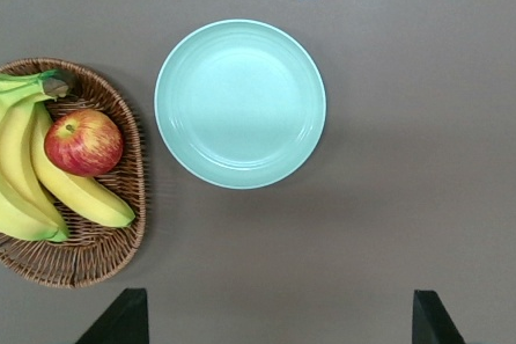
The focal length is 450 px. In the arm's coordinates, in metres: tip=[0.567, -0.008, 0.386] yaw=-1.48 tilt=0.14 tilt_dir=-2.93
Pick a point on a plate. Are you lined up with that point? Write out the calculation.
Plate: at (239, 104)
Spot straight below the gripper: (296, 112)
Error right in the image ≈ -0.065 m
Error up in the image ≈ 0.011 m
Image right, in the arm's axes = (cos(yaw), sin(yaw)) = (cos(-1.48), sin(-1.48)) = (0.091, -0.996)
Image up, in the arm's axes = (-sin(yaw), cos(yaw)) = (0.996, 0.091)
Move = error right · image right + error up · image up = -0.065 · (0.091, -0.996) + 0.011 · (0.996, 0.091) = (0.005, 0.066) m
Goal = tip + move = (0.567, -0.008) + (0.005, 0.066) = (0.572, 0.058) m
Distance to move = √(0.005² + 0.066²) = 0.066 m
Lined up (within 0.02 m)? 0.066 ≥ 0.02, so no
